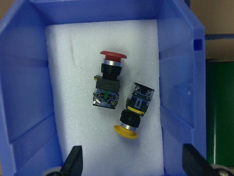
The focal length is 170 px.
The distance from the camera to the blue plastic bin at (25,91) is 19.6 centimetres.
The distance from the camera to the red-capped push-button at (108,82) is 23.7 centimetres.
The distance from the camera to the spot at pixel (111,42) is 26.1 centimetres.
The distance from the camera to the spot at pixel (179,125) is 20.0 centimetres.
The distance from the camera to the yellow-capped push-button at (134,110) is 23.6 centimetres.
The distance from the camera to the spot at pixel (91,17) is 25.1 centimetres.
